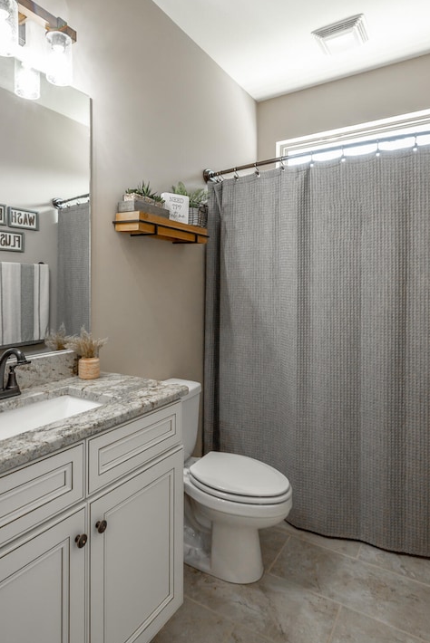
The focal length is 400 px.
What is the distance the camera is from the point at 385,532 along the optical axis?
2105 millimetres

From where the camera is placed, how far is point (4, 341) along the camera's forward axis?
4.43 feet

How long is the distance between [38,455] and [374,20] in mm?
2632

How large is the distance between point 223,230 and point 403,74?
1.51 m

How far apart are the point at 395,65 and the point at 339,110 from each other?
39cm

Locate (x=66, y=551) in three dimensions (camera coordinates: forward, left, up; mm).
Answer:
(1047, 376, -575)

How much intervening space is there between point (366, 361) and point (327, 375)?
21cm

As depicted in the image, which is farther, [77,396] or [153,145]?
[153,145]

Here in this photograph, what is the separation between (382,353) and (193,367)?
1.03m

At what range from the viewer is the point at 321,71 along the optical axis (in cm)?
259

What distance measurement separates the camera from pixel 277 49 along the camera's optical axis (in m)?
2.35

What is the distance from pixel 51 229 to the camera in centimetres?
148

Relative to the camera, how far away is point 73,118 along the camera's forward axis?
153cm

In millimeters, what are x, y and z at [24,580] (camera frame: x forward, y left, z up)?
(943, 434, -582)

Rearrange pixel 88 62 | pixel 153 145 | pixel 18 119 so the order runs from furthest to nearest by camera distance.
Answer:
pixel 153 145, pixel 88 62, pixel 18 119

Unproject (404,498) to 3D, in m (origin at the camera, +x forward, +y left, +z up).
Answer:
(2.06, -0.88, -0.83)

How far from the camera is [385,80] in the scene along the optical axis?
2540mm

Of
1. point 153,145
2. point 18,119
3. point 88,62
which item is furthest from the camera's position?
point 153,145

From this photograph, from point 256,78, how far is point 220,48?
43cm

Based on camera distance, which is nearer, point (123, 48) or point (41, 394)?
point (41, 394)

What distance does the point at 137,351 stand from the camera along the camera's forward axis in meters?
1.96

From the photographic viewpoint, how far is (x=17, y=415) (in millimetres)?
1262

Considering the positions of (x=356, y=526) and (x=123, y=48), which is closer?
(x=123, y=48)
